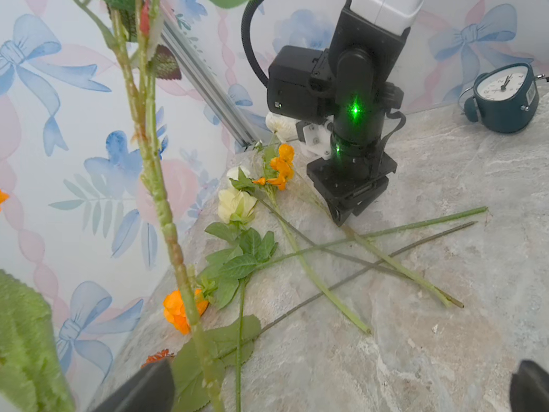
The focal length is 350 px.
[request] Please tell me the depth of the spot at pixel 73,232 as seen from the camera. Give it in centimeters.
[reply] ~65.1 cm
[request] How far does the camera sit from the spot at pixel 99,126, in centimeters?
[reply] ~68.2 cm
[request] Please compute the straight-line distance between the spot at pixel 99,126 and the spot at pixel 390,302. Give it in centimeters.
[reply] ~56.6 cm
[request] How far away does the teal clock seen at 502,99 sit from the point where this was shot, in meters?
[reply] ~0.424 m
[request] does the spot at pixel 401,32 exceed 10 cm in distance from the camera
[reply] yes
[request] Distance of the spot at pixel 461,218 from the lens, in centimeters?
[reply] ~42.0 cm
